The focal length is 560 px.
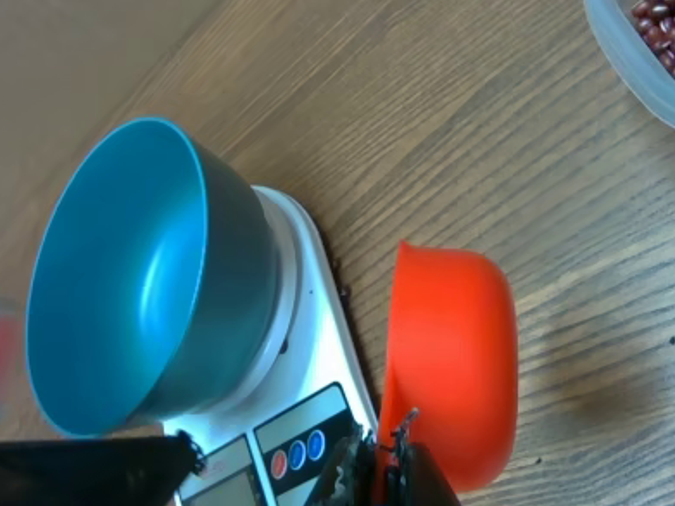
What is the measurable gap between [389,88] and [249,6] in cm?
19.1

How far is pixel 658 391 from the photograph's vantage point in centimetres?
21.1

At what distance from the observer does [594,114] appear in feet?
0.84

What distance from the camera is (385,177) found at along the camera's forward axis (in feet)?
1.09

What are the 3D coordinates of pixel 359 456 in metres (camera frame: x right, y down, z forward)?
(0.004, 0.030, 0.083)

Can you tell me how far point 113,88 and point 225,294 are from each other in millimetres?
385

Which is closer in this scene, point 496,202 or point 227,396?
point 496,202

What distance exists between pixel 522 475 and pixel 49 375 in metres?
0.26

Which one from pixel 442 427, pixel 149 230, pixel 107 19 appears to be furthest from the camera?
pixel 107 19

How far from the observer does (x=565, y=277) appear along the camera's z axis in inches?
9.71

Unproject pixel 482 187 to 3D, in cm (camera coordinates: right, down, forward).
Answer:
(7.6, -3.4, 28.6)

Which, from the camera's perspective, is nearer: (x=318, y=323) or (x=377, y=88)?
(x=318, y=323)

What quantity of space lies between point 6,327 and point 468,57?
0.26 meters

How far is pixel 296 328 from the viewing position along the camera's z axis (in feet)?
1.03

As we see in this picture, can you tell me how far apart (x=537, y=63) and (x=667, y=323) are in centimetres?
14.7

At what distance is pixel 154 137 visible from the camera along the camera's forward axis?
320 millimetres

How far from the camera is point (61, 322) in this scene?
355 millimetres

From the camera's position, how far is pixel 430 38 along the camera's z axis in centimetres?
33.5

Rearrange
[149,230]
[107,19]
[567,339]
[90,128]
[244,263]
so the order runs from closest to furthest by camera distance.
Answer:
[567,339], [244,263], [149,230], [107,19], [90,128]

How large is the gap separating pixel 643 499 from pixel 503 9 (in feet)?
0.83

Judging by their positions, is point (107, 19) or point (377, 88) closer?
point (377, 88)

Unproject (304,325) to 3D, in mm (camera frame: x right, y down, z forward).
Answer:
(-17, 40, 311)

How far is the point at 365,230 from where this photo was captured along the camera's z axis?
332 mm
